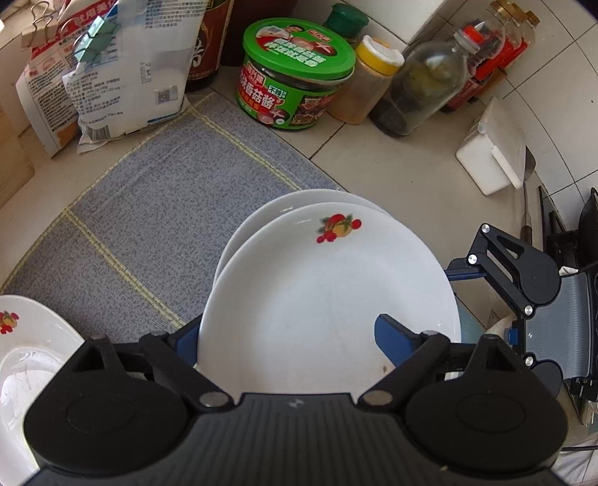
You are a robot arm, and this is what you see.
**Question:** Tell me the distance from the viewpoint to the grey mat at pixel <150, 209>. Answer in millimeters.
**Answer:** 190

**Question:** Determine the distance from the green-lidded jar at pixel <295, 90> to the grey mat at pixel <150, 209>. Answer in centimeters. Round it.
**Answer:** 15

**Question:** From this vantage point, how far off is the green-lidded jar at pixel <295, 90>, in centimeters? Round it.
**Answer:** 20

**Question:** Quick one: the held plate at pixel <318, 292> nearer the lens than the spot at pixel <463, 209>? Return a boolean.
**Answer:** true

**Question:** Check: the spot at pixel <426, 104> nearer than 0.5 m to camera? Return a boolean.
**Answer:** true

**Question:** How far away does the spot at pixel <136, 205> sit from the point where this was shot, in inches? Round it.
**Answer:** 7

